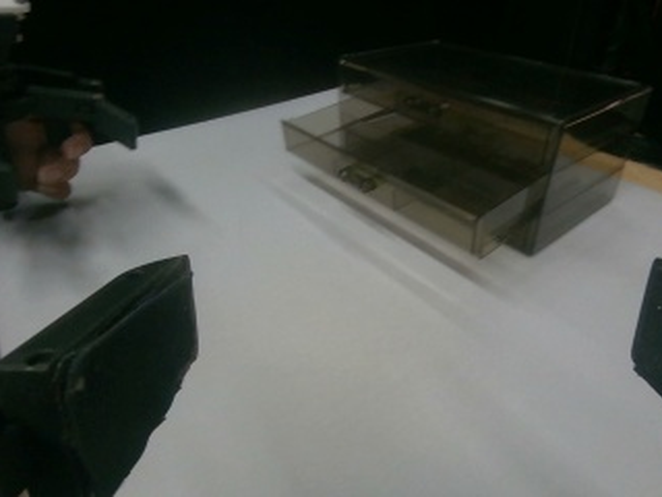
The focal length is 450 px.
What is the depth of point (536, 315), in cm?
28.9
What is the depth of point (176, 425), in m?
0.229
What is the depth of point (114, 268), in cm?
33.3
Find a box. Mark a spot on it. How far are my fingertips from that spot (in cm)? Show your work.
Where the fingertips would meet: pixel (403, 274), depth ~ 11.2 cm
Box: pixel (470, 135), depth ~ 33.9 cm
Ahead = object depth - fingertip depth = 33.9 - 11.2 = 22.7 cm
Right of the fingertips ~ 6.9 cm
Down from the fingertips ~ -9.1 cm
Total distance = sqrt(ahead**2 + right**2 + down**2) = sqrt(22.7**2 + 6.9**2 + (-9.1)**2) = 25.4 cm
